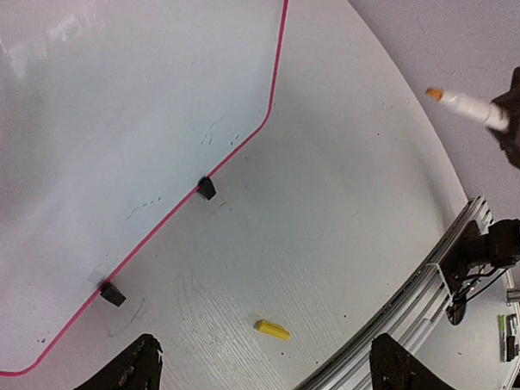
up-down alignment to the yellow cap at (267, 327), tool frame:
19 centimetres down
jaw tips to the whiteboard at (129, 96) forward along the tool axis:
11 centimetres
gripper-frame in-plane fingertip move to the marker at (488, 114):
9 centimetres right, 8 centimetres up
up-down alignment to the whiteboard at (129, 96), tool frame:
8 centimetres up
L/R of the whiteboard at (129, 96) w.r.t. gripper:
Left
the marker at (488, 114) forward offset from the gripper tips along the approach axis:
4 centimetres
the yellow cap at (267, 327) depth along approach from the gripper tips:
17 centimetres
